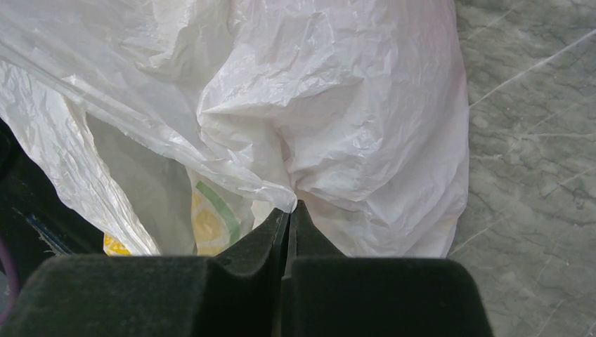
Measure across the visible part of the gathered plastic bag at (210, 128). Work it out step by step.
Physical size ≈ 24.5 cm
Edge pixels: (11, 128), (467, 128)
Size in pixels = 467 - 11 = 456 px
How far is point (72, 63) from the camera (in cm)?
14.2
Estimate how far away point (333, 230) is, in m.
0.154
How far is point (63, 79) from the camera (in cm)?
14.4
